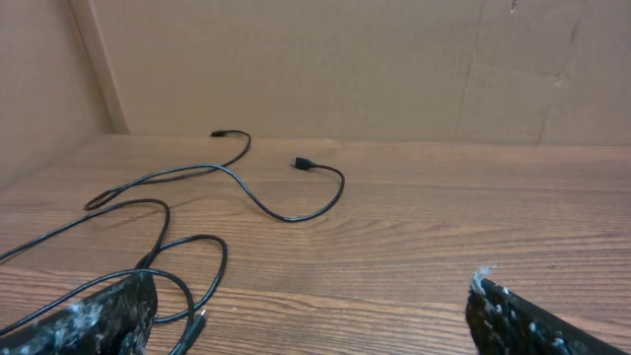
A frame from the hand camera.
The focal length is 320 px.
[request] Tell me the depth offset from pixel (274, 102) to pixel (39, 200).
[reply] -14.2 centimetres
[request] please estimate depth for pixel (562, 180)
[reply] 46.1 centimetres
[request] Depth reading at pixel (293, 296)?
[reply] 30.3 centimetres
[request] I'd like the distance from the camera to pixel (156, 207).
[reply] 44.4 centimetres
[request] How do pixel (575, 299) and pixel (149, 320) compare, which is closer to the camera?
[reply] pixel (149, 320)
